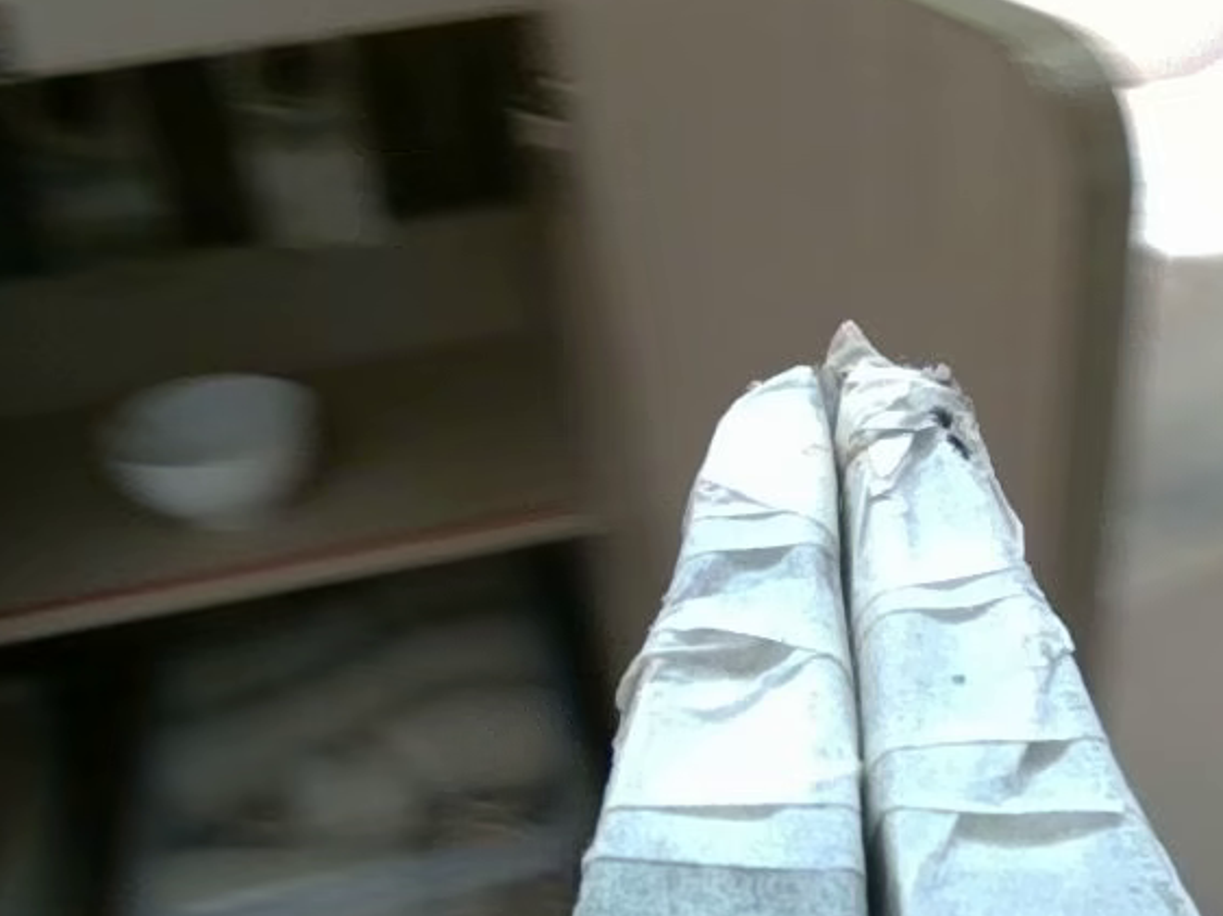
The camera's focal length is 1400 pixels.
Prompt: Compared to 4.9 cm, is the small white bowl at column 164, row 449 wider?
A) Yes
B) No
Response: A

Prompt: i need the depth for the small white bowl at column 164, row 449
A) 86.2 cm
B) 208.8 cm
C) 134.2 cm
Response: A

